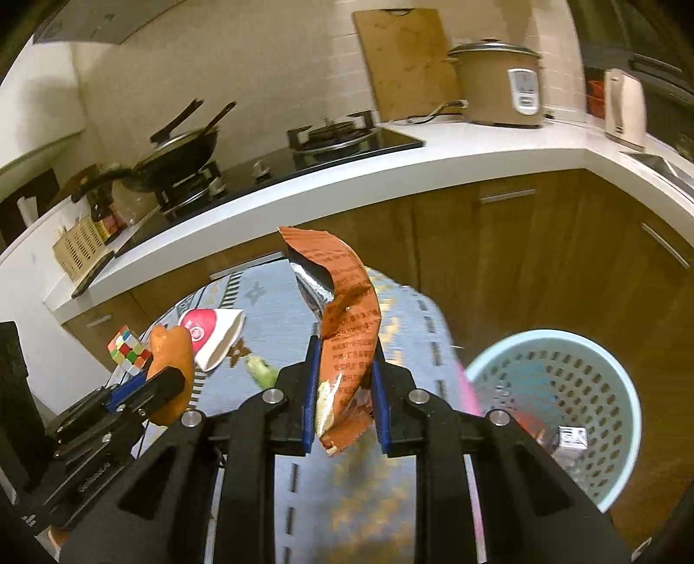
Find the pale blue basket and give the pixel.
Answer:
(564,347)

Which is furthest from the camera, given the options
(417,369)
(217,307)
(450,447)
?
(217,307)

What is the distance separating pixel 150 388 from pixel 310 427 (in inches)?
4.44

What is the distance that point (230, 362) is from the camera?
0.962 ft

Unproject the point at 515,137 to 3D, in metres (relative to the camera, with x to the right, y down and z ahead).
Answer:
(0.355, -0.303, 0.416)

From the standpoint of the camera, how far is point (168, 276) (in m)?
0.424

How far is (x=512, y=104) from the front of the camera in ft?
1.457

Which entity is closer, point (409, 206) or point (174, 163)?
point (409, 206)

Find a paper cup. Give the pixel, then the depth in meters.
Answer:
[213, 336], 0.293 meters

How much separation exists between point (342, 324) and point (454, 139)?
50.3 centimetres

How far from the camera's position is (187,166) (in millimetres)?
530

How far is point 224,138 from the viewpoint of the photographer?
0.771 m

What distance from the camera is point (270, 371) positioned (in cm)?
25.2

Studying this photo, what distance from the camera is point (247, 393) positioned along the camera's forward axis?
0.833ft

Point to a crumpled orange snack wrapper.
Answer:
(343, 330)

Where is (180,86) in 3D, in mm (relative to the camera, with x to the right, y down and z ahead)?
(-582, -689, 614)

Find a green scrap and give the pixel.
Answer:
(263, 369)

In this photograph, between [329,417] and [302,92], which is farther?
[302,92]

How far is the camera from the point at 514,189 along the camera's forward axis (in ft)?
1.353

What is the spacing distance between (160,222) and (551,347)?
78.6 centimetres

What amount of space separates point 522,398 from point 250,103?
1070 mm
